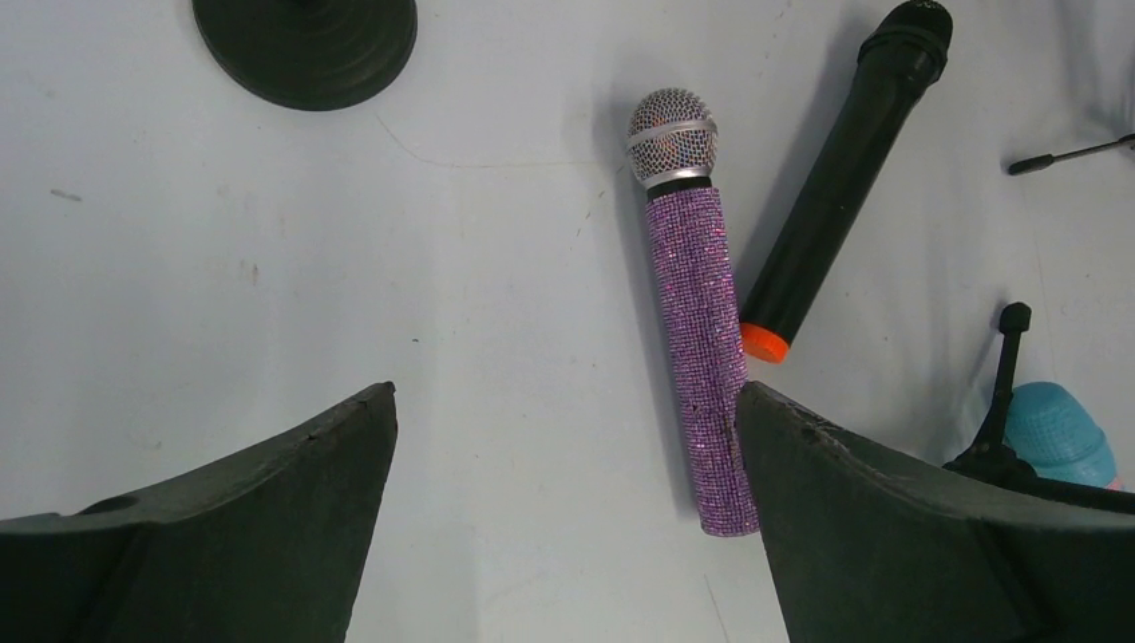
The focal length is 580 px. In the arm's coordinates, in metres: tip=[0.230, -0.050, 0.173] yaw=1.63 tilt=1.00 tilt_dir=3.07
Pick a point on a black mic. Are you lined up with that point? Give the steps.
Black mic: pixel (904, 47)
Going straight down, the gripper lands at: (508, 394)
Error right in the image ~ 0.227 m
Error up in the image ~ 0.203 m
Image right, in the arm's axes = (cos(yaw), sin(yaw)) = (cos(1.63), sin(1.63)) = (-0.059, 0.998)
Image up, in the arm's axes = (-sin(yaw), cos(yaw)) = (-0.998, -0.059)
Move = error right * image right + error up * image up = 0.227 * (-0.059, 0.998) + 0.203 * (-0.998, -0.059) = (-0.216, 0.215) m
Goal = tip + move = (0.230, -0.050) + (-0.216, 0.215) = (0.014, 0.165) m
Distance to move = sqrt((-0.216)**2 + 0.215**2) = 0.305 m
Lined up (within 0.02 m)? 0.305 >= 0.02, so no
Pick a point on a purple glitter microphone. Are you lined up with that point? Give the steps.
Purple glitter microphone: pixel (672, 144)
Going straight down, the gripper lands at: (508, 394)
Error right in the image ~ 0.079 m
Error up in the image ~ 0.128 m
Image right, in the arm's axes = (cos(yaw), sin(yaw)) = (cos(1.63), sin(1.63)) = (-0.059, 0.998)
Image up, in the arm's axes = (-sin(yaw), cos(yaw)) = (-0.998, -0.059)
Move = error right * image right + error up * image up = 0.079 * (-0.059, 0.998) + 0.128 * (-0.998, -0.059) = (-0.132, 0.071) m
Goal = tip + move = (0.230, -0.050) + (-0.132, 0.071) = (0.098, 0.021) m
Distance to move = sqrt((-0.132)**2 + 0.071**2) = 0.150 m
Lined up (within 0.02 m)? 0.150 >= 0.02, so no
